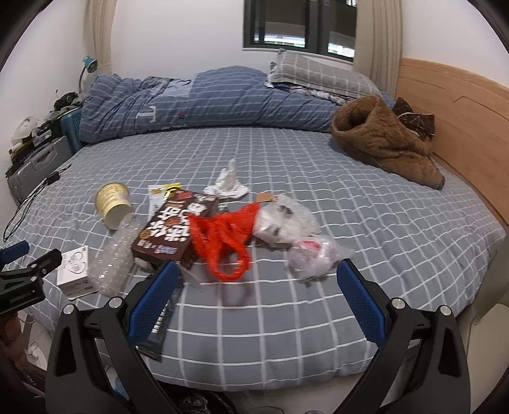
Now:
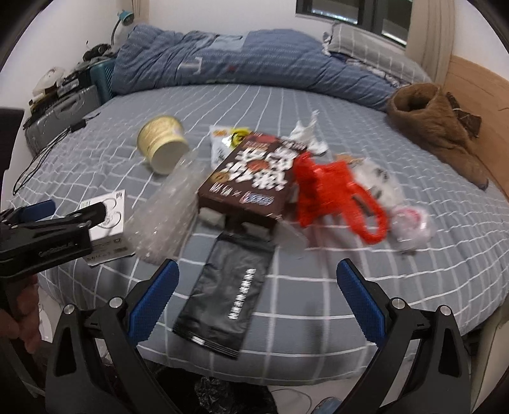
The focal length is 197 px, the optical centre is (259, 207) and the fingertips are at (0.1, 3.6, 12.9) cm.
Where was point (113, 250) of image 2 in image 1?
[83, 288]
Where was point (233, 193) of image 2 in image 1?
[151, 246]
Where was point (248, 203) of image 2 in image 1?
[160, 253]
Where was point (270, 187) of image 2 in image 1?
[176, 239]
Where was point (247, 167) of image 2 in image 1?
[164, 224]
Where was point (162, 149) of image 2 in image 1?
[111, 212]
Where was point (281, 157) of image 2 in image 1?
[190, 213]
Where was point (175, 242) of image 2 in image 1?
[118, 282]
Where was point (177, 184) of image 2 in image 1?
[117, 241]
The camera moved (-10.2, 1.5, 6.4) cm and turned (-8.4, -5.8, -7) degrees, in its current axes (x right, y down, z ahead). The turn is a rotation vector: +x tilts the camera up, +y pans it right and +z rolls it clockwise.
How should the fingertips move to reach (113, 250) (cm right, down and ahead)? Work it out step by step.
In image 1: (83, 288)
Lens distortion: too large to triangulate
Depth by eye ~ 16.5 cm
Right of the camera ~ -15.7 cm
Down from the camera ~ 4.6 cm
From the fingertips = (right, down, depth) - fingertips = (-15.7, 4.6, 16.5) - (0.1, 3.6, 12.9) = (-15.8, 1.0, 3.6) cm
Would closing now pinch that exact spot? no
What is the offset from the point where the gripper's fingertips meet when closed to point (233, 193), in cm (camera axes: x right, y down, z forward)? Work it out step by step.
In image 1: (151, 246)
Lens distortion: too large to triangulate
Depth by eye ~ 19.5 cm
Right of the camera = (x - centre x) * depth / focal length = (233 - 259) * 19.5 / 197 = -2.6 cm
Down from the camera = (y - centre y) * depth / focal length = (193 - 207) * 19.5 / 197 = -1.4 cm
From the fingertips = (right, down, depth) - fingertips = (-2.6, -1.4, 19.5) - (0.1, 3.6, 12.9) = (-2.7, -5.0, 6.6) cm
Would closing now pinch that exact spot? no
